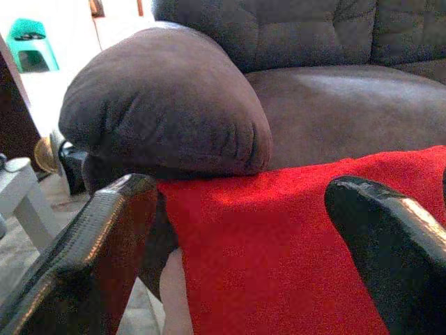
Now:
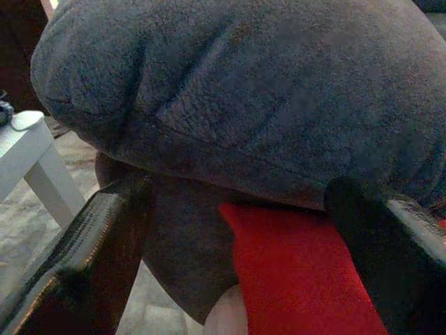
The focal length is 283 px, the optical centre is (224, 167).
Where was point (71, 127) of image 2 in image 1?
[76, 142]
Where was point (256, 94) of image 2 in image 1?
[151, 117]
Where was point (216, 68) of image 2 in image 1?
[135, 109]
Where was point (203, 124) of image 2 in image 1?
[133, 132]
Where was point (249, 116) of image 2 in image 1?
[150, 126]
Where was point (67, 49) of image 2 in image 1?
[76, 108]
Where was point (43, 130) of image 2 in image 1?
[30, 172]
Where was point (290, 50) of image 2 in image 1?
[161, 100]
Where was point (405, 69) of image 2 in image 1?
[208, 102]
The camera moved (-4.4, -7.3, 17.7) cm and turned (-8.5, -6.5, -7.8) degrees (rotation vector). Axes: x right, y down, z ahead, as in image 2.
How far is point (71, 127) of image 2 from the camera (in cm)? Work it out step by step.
Match in image 1: (76, 142)
Lens distortion: small
Corrected for the turn = (76, 142) rotated by (8.5, 6.5, 7.8) degrees = (119, 84)
Parallax in x = 119 - 71 = 48 px
Pixels from centre = 119 - 224 = -105 px
Depth = (focal length · move right - pixels from centre · move ahead) / parallax = (283 · (-4.4) - (-105) · 17.7) / 48 = (-1245.2 - (-1858.5)) / 48 = 613.3 / 48 = 12.8 cm
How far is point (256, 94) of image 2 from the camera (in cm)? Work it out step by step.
Match in image 1: (151, 117)
Lens distortion: small
Corrected for the turn = (151, 117) rotated by (8.5, 6.5, 7.8) degrees = (193, 66)
Parallax in x = 193 - 256 = -63 px
Pixels from centre = 193 - 224 = -31 px
Depth = (focal length · move right - pixels from centre · move ahead) / parallax = (283 · (-4.4) - (-31) · 17.7) / (-63) = (-1245.2 - (-548.7)) / (-63) = -696.5 / (-63) = 11.1 cm
